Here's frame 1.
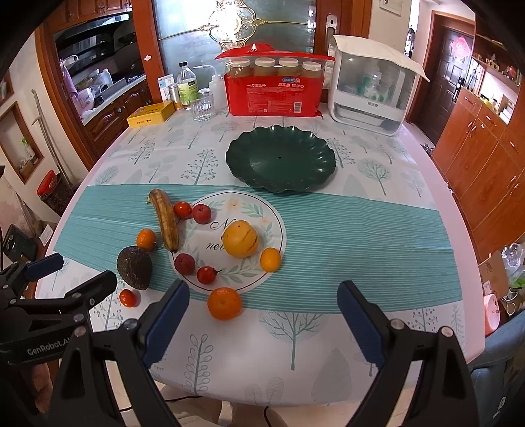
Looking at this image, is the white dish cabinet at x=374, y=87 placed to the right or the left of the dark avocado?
right
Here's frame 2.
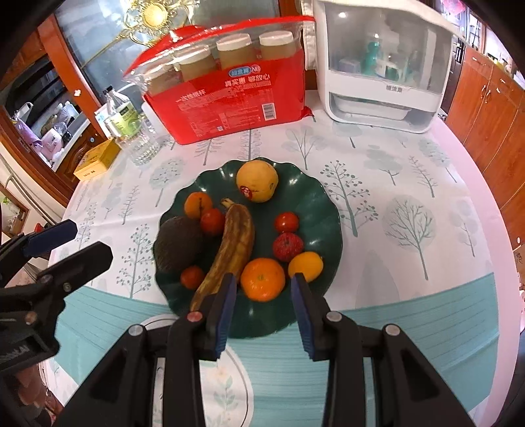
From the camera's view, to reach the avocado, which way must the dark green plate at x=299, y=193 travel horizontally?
left
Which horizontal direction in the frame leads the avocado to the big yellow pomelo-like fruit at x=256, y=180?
right
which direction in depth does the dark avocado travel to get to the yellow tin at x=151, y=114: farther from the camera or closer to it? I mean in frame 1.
farther
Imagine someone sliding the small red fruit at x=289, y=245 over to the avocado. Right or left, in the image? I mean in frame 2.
left
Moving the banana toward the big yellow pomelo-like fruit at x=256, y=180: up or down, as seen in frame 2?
up
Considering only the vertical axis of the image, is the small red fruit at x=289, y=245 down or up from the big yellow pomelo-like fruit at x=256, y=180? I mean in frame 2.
down
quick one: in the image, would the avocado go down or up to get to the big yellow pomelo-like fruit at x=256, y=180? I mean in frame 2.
up
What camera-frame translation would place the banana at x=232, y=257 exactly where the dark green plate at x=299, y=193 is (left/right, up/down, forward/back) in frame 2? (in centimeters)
8 centimetres right, 7 centimetres up, 5 centimetres forward
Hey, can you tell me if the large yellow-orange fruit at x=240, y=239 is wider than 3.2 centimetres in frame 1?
yes
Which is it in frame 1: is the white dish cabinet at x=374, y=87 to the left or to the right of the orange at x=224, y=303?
right
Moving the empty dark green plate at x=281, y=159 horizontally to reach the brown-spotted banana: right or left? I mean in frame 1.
left
